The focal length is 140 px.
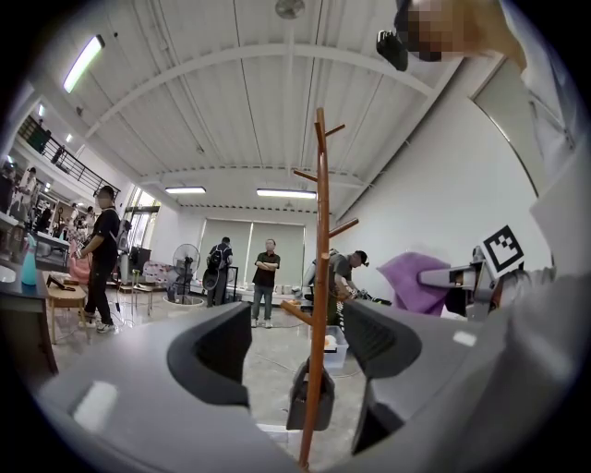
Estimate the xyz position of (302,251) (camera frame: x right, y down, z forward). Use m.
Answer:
(0.134, 0.529, 4.151)

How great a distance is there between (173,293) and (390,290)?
9.828ft

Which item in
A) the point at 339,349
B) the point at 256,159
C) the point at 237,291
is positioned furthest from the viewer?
the point at 237,291

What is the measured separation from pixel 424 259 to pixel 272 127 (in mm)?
2145

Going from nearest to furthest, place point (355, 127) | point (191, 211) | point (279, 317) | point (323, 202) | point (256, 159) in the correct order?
point (323, 202) < point (355, 127) < point (256, 159) < point (279, 317) < point (191, 211)

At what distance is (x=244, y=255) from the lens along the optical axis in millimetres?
3922

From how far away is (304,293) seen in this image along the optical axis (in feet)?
12.24

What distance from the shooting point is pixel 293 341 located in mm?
1712

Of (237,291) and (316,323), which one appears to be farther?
(237,291)

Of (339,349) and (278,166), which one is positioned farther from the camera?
(278,166)

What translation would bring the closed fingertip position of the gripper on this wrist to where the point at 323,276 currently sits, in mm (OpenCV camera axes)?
(46, 35, 171)

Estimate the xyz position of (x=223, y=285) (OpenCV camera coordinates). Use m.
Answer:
(-1.555, 1.070, 2.628)

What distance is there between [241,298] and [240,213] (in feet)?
8.24

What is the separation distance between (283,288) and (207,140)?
3.74m

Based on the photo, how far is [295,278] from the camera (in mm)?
3946

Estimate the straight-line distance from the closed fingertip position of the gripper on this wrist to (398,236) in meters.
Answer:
2.09

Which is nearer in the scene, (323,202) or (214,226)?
(323,202)

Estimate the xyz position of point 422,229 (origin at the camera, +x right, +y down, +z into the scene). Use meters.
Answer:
(1.399, -0.052, 1.258)

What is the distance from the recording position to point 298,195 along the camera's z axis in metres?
2.59

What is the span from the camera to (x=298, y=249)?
415.2cm

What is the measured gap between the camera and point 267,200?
3686 millimetres

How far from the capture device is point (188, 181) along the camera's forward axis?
106.37 inches

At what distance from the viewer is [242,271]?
3.81m

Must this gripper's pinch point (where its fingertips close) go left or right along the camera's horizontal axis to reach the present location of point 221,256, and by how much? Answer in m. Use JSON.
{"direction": "left", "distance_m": 1.543}

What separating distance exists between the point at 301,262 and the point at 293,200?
1806 mm

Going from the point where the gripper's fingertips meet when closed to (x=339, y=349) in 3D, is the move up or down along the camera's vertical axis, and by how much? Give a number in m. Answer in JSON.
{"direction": "down", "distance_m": 1.115}

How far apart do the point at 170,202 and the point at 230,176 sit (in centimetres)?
292.9
